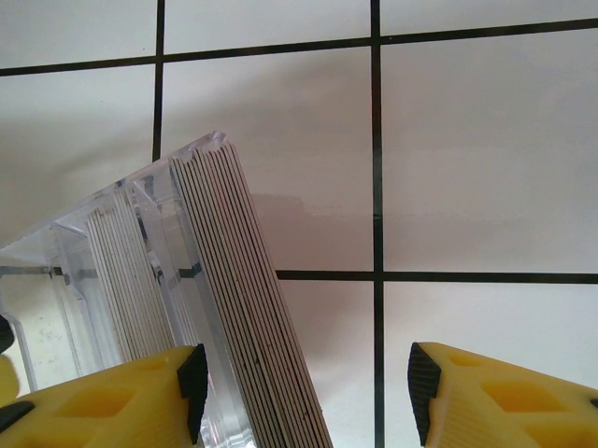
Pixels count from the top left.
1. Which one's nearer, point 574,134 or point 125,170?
point 574,134
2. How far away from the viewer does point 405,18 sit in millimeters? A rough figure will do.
156
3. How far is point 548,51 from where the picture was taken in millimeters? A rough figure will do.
146
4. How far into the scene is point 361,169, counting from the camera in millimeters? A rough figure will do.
155
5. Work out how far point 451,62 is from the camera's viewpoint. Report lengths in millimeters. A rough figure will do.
152
